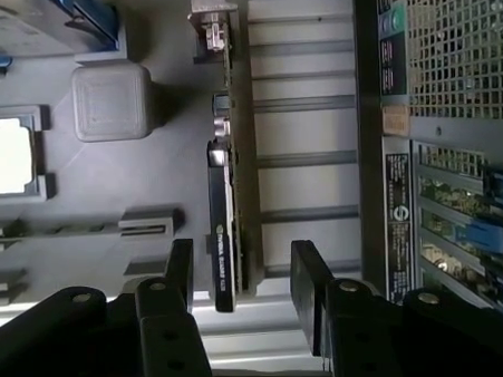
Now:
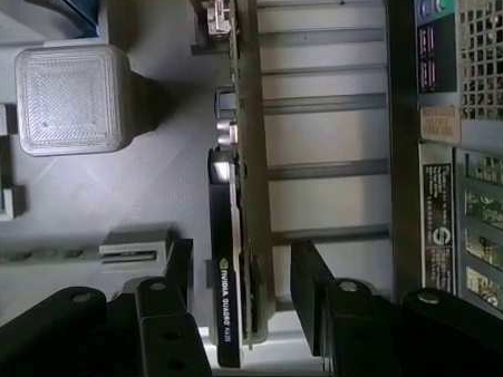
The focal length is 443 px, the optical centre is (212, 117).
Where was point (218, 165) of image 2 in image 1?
[214, 152]
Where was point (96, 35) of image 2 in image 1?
[116, 48]
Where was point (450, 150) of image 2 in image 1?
[407, 142]
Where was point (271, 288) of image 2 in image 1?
[260, 257]
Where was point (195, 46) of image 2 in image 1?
[197, 57]
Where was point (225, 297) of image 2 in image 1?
[221, 255]
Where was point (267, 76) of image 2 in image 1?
[256, 81]
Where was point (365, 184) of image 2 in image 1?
[338, 171]
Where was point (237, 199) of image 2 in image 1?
[230, 179]
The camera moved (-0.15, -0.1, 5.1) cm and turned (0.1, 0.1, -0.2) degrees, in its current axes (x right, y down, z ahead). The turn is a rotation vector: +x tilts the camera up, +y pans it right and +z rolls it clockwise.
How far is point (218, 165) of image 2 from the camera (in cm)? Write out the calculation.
Match in image 1: (214, 152)
Lens distortion: small
With the camera's turn undone = (214, 152) rotated by (-0.1, -0.1, 0.2) degrees = (213, 153)
Disparity in y = 153 - 165 = -12 px
Pixels from centre = 153 - 117 = 36 px
Depth = (focal length * move down - pixels from centre * move ahead) / disparity = (443 * (-0.1) - 36 * 5.1) / (-12) = (-44.3 - 183.6) / (-12) = -227.9 / (-12) = 19.0 cm
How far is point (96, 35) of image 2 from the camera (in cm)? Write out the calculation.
Match in image 1: (116, 48)
Lens distortion: small
With the camera's turn undone = (116, 48) rotated by (-0.1, -0.1, 0.2) degrees = (115, 48)
Disparity in x = 115 - 96 = 19 px
Pixels from centre = 115 - 212 = -97 px
Depth = (focal length * move right - pixels from centre * move ahead) / disparity = (443 * (-0.15) - (-97) * 5.1) / 19 = (-66.45 - (-494.7)) / 19 = 428.25 / 19 = 22.5 cm
